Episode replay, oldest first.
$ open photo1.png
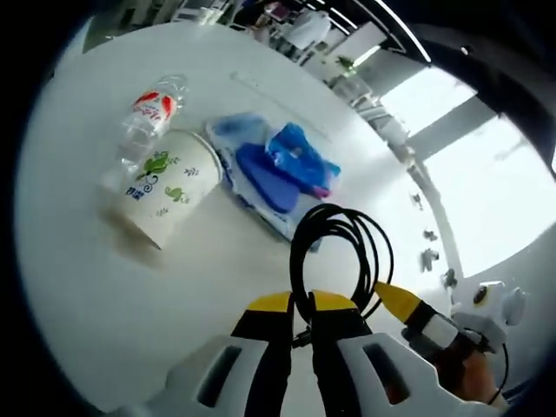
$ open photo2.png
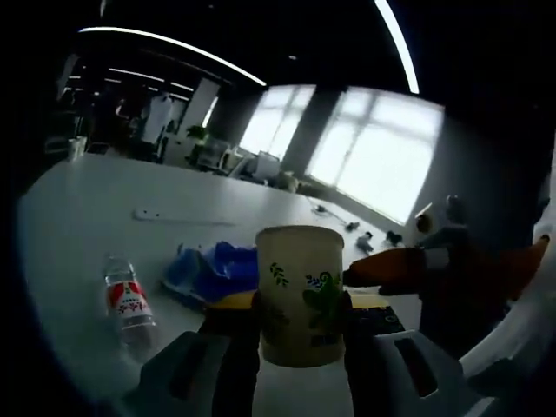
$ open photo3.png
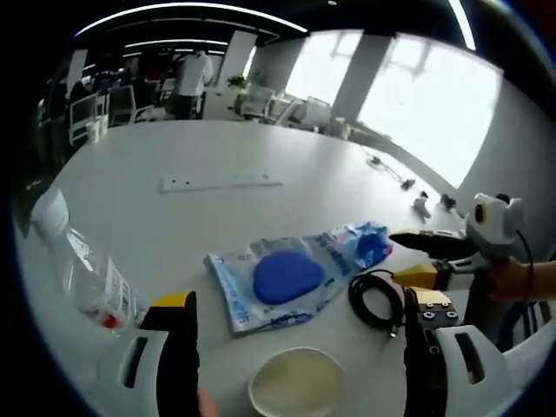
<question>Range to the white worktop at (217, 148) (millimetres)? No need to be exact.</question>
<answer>The camera is 526 millimetres from the white worktop at (217, 148).</answer>
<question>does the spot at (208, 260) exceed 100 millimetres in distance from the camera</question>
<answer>Yes</answer>
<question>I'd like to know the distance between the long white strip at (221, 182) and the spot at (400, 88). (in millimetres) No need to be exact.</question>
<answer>Around 2671 millimetres, point to point.</answer>
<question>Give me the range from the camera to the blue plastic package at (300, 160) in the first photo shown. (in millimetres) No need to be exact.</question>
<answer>273 millimetres.</answer>
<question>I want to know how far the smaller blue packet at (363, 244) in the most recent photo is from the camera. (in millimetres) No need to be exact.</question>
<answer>349 millimetres, roughly.</answer>
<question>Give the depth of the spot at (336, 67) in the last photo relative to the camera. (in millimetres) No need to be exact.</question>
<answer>I'd estimate 2503 millimetres.</answer>
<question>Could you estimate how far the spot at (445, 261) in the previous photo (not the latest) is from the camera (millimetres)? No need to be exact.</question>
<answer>Somewhere near 124 millimetres.</answer>
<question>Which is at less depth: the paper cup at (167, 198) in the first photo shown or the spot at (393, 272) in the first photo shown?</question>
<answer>The paper cup at (167, 198) in the first photo shown is nearer the lens.</answer>
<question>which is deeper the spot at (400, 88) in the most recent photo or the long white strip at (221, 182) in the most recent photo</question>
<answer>The farther one is the spot at (400, 88) in the most recent photo.</answer>
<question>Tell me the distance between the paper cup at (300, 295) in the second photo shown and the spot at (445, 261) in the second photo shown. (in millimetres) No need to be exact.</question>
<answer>That's roughly 138 millimetres.</answer>
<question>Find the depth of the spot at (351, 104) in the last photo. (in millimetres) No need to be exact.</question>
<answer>It's roughly 2446 millimetres from the lens.</answer>
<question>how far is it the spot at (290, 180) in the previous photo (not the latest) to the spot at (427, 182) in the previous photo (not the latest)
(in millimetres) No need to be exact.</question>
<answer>It comes to 1785 millimetres.</answer>
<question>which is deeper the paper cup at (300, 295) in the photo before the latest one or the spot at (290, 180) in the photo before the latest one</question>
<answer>It would be the spot at (290, 180) in the photo before the latest one.</answer>
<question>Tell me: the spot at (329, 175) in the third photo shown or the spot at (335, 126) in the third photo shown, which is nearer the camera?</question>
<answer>The spot at (329, 175) in the third photo shown is closest.</answer>
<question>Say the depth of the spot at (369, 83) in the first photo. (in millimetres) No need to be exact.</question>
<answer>Estimated at 3888 millimetres.</answer>
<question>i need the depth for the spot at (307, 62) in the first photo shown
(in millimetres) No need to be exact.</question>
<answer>Its depth is about 2112 millimetres.</answer>
